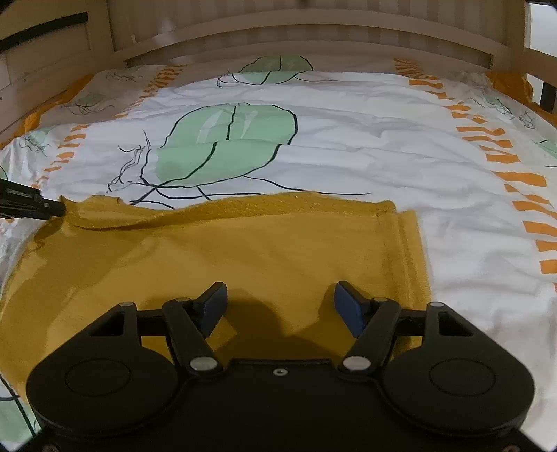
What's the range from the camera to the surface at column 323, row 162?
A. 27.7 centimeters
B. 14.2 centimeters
A. 27.7 centimeters

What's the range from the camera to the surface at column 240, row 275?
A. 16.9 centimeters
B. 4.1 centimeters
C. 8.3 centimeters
A. 16.9 centimeters

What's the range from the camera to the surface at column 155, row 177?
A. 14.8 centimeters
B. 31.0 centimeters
B. 31.0 centimeters

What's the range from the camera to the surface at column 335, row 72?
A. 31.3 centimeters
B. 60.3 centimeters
B. 60.3 centimeters

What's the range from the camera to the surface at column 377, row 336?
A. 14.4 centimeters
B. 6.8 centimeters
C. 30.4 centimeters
B. 6.8 centimeters

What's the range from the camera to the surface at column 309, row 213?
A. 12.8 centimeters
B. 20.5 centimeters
B. 20.5 centimeters

